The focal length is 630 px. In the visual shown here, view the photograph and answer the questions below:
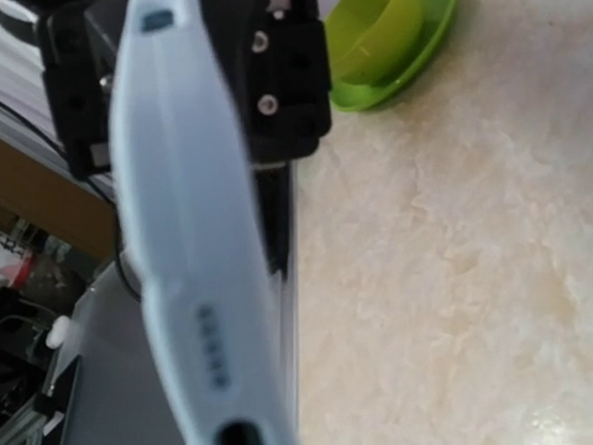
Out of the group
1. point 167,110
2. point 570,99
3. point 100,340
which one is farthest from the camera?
point 100,340

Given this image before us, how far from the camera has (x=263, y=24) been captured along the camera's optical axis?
199 millimetres

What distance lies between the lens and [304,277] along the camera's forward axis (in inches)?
18.56

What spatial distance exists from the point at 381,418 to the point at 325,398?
0.179 feet

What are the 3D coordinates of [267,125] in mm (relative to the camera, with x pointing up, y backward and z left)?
(32, -209, 10)

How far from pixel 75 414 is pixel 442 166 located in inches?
21.73

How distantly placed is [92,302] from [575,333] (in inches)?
30.91

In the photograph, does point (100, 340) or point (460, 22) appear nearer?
point (460, 22)

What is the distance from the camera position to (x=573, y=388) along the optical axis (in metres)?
0.249

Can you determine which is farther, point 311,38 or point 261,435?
point 311,38

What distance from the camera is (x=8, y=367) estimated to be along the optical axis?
10.957 ft

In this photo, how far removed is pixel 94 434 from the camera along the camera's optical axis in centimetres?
64.1

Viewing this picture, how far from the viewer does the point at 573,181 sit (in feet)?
1.002

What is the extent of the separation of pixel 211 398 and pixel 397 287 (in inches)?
12.98

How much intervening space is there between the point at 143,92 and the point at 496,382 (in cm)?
26.4

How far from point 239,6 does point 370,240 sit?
263mm

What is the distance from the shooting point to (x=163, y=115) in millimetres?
56

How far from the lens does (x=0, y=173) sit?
1.612 m

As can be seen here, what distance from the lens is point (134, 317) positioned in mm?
730

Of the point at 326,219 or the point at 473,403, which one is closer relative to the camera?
the point at 473,403

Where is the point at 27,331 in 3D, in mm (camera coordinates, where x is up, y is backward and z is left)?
(-654, -3508, 1577)

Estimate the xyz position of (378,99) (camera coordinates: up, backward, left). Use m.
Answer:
(0.098, -0.494, -0.066)

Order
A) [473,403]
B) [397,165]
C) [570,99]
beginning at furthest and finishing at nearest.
1. [397,165]
2. [570,99]
3. [473,403]
